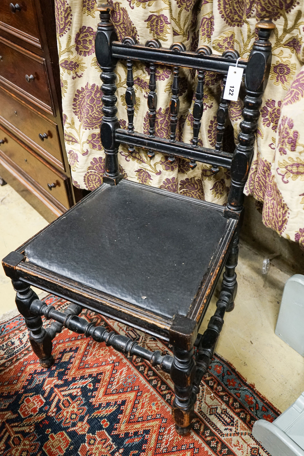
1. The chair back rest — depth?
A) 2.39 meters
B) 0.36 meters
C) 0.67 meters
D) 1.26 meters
D)
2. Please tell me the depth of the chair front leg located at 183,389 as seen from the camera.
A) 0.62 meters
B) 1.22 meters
B)
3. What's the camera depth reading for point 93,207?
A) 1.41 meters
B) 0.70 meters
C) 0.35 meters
A)
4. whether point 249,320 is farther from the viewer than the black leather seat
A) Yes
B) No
A)
